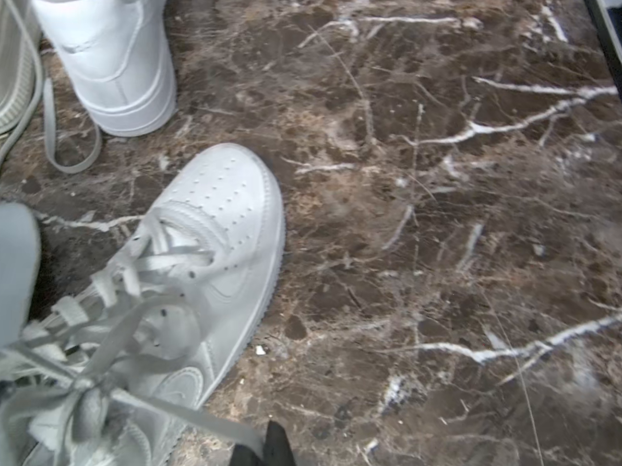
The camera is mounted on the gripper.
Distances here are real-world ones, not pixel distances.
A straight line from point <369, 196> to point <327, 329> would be 10.6 cm long.
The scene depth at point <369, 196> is 27.7 cm.
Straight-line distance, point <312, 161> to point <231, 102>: 8.9 cm.
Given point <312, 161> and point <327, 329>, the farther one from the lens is point <312, 161>.
